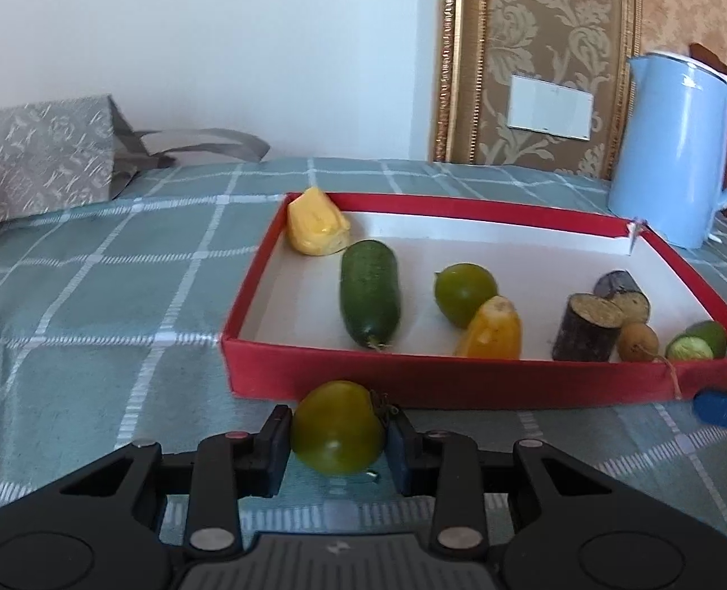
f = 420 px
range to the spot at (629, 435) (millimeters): 172
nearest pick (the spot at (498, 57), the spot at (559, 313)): spot at (559, 313)
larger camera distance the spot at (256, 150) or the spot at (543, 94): spot at (543, 94)
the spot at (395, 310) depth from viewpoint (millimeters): 208
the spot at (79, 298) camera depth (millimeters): 238
